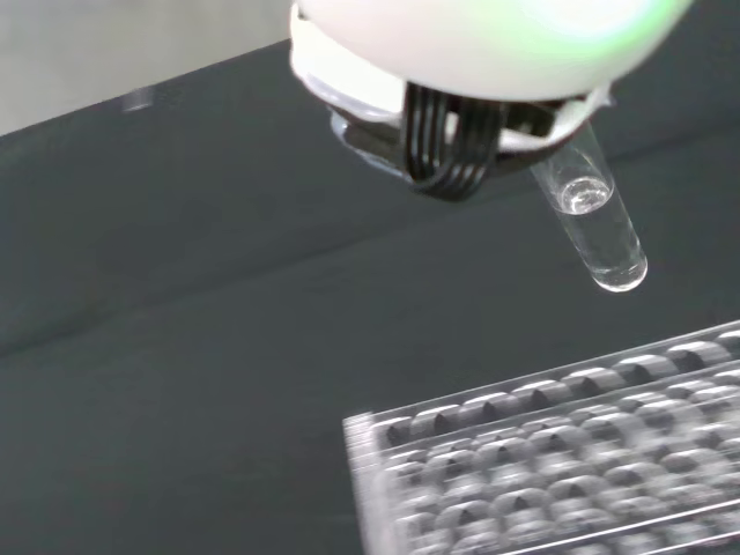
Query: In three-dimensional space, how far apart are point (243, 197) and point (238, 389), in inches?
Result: 7.6
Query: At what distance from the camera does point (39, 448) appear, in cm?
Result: 47.7
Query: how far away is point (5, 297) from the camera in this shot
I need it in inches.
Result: 23.2
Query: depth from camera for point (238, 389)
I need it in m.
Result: 0.466
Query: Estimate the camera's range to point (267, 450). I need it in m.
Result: 0.429
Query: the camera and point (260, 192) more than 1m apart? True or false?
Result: False
